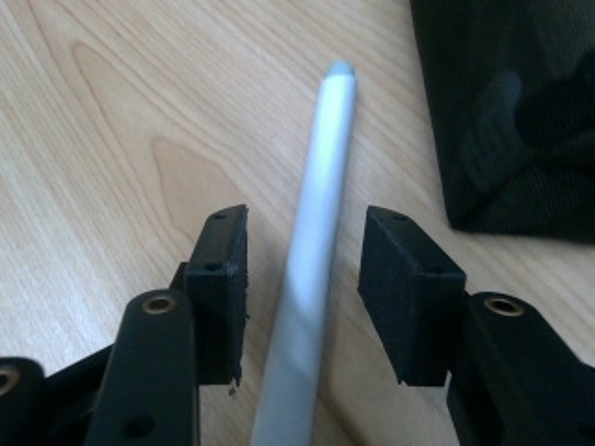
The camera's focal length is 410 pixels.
Give me the direct distance from point [17, 248] to point [555, 19]. Report lengths in metres. Round it.
0.14 metres
I'd like the distance from the camera to point [17, 248]. Report lengths in metres. Round it.
0.11 metres
Measure point [428, 196] to point [224, 262], straight line. Report lengths in metres. Round it.
0.08 metres
Point [181, 337] — depth? Report lengths in metres. Round it.
0.06 metres
How much distance lies between point [181, 337] and point [305, 242], point to point? Report lengths in metres. Round it.
0.05 metres
Does point [428, 196] appear closer to the camera than point [276, 26] in this picture? Return a boolean.
true
